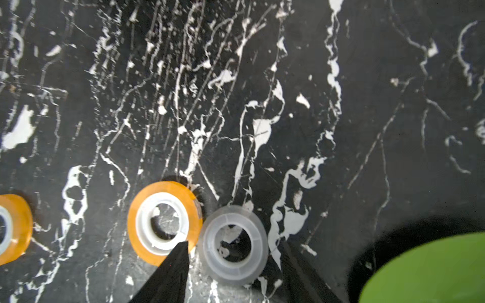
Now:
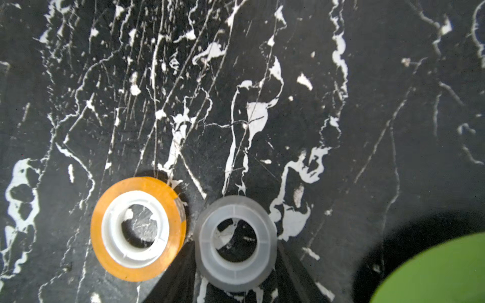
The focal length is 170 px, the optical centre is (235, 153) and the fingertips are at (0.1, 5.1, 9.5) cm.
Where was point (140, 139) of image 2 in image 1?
[166, 150]
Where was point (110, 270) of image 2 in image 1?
[142, 256]
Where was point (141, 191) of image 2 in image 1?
[166, 193]
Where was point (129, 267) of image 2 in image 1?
[157, 254]
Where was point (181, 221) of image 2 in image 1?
[198, 218]
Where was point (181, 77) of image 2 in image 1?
[199, 99]
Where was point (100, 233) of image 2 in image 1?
[134, 226]
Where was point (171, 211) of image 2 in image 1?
[191, 210]
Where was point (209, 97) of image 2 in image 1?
[222, 115]
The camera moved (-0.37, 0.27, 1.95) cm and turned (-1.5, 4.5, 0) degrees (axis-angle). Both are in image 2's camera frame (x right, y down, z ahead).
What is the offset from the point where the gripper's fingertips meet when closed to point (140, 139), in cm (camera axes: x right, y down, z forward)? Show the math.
Same point in image 1: (166, 150)
Lens distortion: small
With the camera's turn undone = (166, 150) rotated by (1.5, -4.5, 0) degrees = (150, 145)
Disparity in x = 150 - 140 = 10 px
Pixels from centre = 150 - 235 = -85 px
Depth = (focal length × move right - pixels from centre × move ahead) / disparity = (170 × (-0.37) - (-85) × 1.95) / 10 = (-62.9 - (-165.75)) / 10 = 102.85 / 10 = 10.3 cm
Right of the camera = (x - centre x) × depth / focal length = (140 - 235) × 10.3 / 170 = -5.8 cm
Down from the camera = (y - centre y) × depth / focal length = (139 - 153) × 10.3 / 170 = -0.8 cm
From the fingertips = (right, down, depth) - fingertips = (-5.8, -0.8, 10.3) - (0.1, 5.1, 9.5) = (-5.9, -5.9, 0.8) cm
Between the fingers? no
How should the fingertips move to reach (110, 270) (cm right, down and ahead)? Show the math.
Same point in image 1: (142, 256)
Lens distortion: small
With the camera's turn undone = (142, 256) rotated by (1.5, -4.5, 0) degrees = (126, 255)
Disparity in x = 126 - 110 = 16 px
Pixels from centre = 126 - 235 = -109 px
Depth = (focal length × move right - pixels from centre × move ahead) / disparity = (170 × (-0.37) - (-109) × 1.95) / 16 = (-62.9 - (-212.55)) / 16 = 149.65 / 16 = 9.4 cm
Right of the camera ≈ -6.9 cm
Down from the camera ≈ 6.1 cm
From the fingertips = (right, down, depth) - fingertips = (-6.9, 6.1, 9.4) - (0.1, 5.1, 9.5) = (-7.0, 1.0, -0.1) cm
Between the fingers? no
